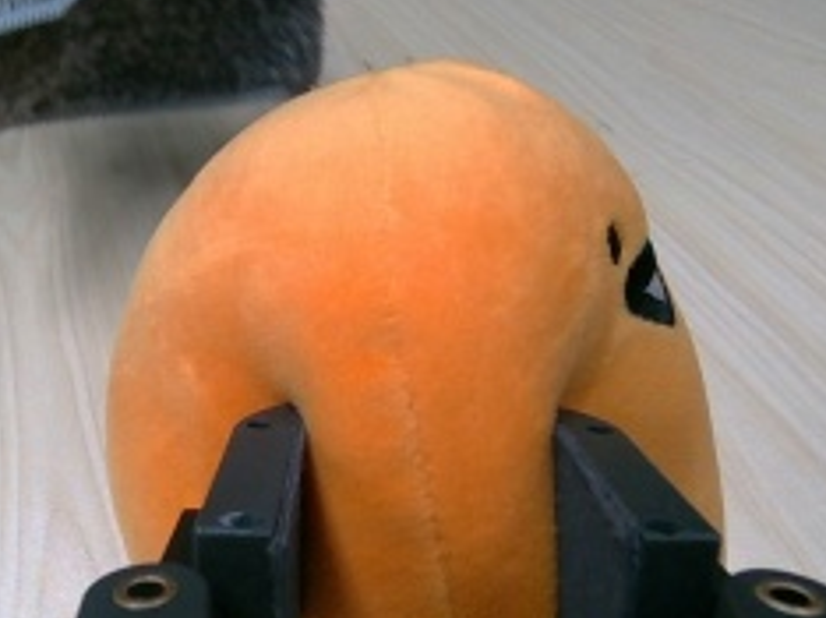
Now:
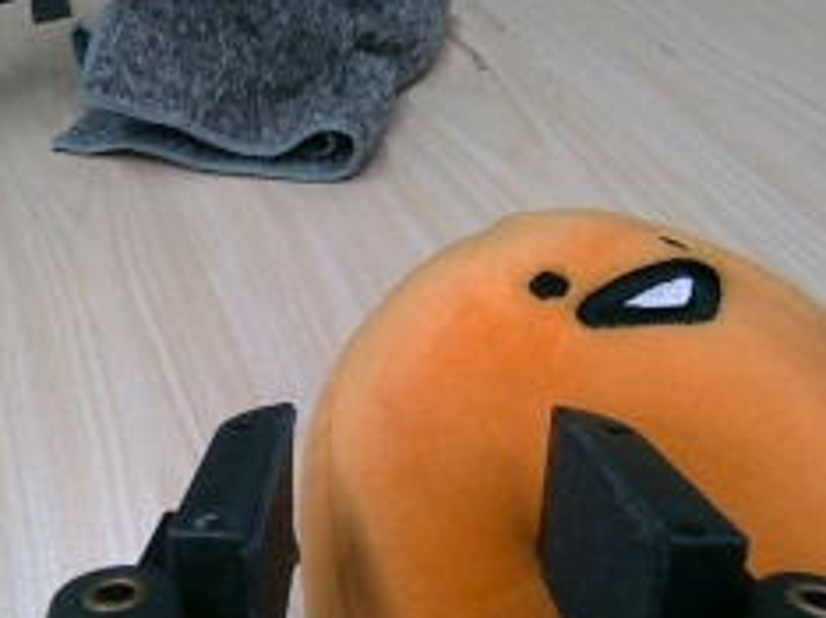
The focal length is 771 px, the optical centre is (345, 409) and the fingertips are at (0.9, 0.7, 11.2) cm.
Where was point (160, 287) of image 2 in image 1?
[86, 313]
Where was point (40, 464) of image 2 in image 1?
out of view
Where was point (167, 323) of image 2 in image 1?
[87, 346]
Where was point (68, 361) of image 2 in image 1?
out of view
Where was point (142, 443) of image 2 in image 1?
[41, 459]
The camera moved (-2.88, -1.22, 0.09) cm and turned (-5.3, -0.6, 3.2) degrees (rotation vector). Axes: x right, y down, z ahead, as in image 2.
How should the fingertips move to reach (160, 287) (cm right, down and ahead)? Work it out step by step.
Same point in image 1: (86, 313)
Lens distortion: small
Without the rotation = (86, 313) rotated by (5.3, 0.6, -3.2) degrees = (84, 255)
Parallax in x = 84 - 160 = -76 px
Pixels from centre = 84 - 345 = -261 px
Depth = (focal length × move right - pixels from centre × move ahead) / parallax = (771 × (-2.88) - (-261) × 0.09) / (-76) = (-2220.48 - (-23.49)) / (-76) = -2196.99 / (-76) = 28.9 cm
Right of the camera = (x - centre x) × depth / focal length = (160 - 345) × 28.9 / 771 = -6.9 cm
Down from the camera = (y - centre y) × depth / focal length = (287 - 409) × 28.9 / 771 = -4.6 cm
Offset = (right, down, depth) - fingertips = (-6.9, -4.6, 28.9) - (0.9, 0.7, 11.2) = (-7.8, -5.3, 17.7) cm
Is that point where the fingertips would close? no
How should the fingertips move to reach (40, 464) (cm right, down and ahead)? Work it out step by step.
Same point in image 1: out of view, so can't triangulate
Depth by eye ≈ 24.0 cm
Right of the camera = (x - centre x) × depth / focal length = (40 - 345) × 24.0 / 771 = -9.5 cm
Down from the camera = (y - centre y) × depth / focal length = (464 - 409) × 24.0 / 771 = 1.7 cm
Offset = (right, down, depth) - fingertips = (-9.5, 1.7, 24.0) - (0.9, 0.7, 11.2) = (-10.4, 1.0, 12.8) cm
Is that point where the fingertips would close? no
